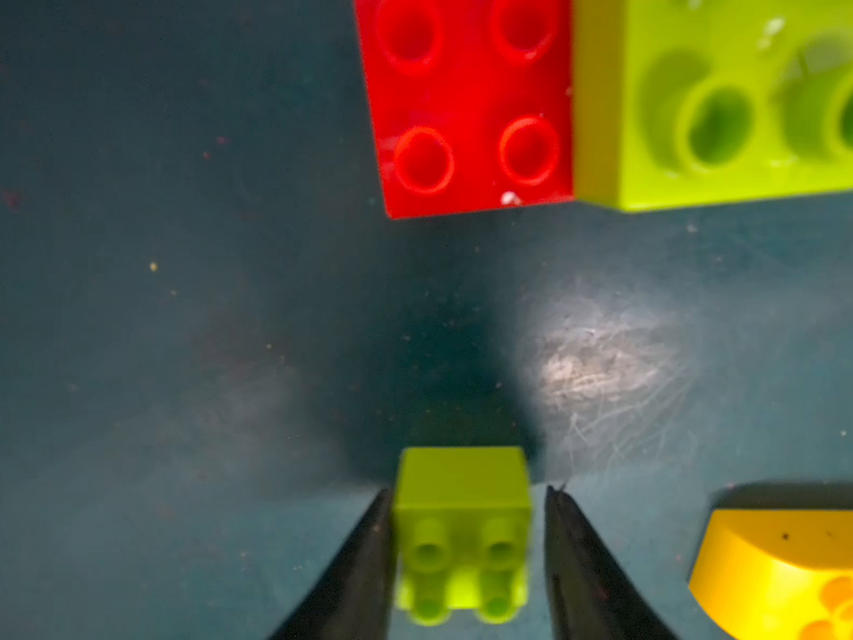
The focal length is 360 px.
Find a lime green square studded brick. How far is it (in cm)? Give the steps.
Position in the image: (461, 510)
Edges: (396, 536), (527, 536)
Apparent size = 527 - 396 = 131 px
Actual size ≈ 2.8 cm
Distance = focal length · actual size / apparent size = 360 · 2.8 / 131 = 7.7 cm
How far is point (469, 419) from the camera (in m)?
0.10
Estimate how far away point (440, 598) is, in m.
0.08
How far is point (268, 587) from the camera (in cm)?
11.3
